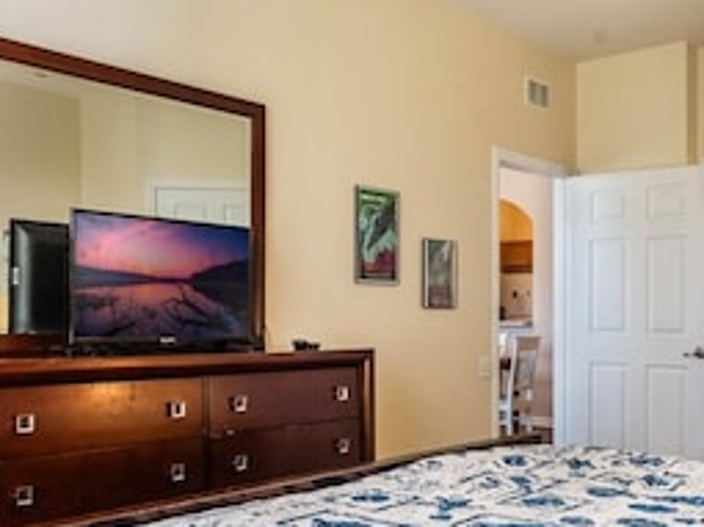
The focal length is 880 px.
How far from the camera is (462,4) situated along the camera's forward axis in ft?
15.6

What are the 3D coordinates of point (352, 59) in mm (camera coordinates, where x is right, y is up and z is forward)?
(-4, 967, 4166)

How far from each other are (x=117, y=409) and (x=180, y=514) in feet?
3.02

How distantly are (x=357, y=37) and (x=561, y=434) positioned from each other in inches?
111

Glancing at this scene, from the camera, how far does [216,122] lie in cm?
349

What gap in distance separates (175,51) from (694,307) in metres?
3.25

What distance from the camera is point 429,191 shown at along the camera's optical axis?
4.61 meters

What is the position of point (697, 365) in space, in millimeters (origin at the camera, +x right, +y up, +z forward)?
(1921, -568, 4986)

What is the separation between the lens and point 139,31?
3.24 m

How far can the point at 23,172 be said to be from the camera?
9.30ft

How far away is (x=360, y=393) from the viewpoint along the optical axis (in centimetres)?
339

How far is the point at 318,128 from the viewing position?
398cm

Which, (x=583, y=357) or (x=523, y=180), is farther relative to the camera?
(x=523, y=180)

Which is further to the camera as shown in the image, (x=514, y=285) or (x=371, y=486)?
(x=514, y=285)

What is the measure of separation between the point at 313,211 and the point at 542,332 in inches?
199

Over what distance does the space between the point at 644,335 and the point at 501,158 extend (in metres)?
1.34

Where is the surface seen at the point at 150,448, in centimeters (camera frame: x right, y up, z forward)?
(-61, -55, 264)

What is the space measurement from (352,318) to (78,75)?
169 cm

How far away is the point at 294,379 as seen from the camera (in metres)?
3.13

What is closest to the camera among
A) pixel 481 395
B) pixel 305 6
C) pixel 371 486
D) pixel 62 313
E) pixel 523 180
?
pixel 371 486

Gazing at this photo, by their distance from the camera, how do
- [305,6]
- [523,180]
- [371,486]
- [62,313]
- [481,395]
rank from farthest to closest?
[523,180] > [481,395] > [305,6] > [62,313] > [371,486]

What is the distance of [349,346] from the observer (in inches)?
161
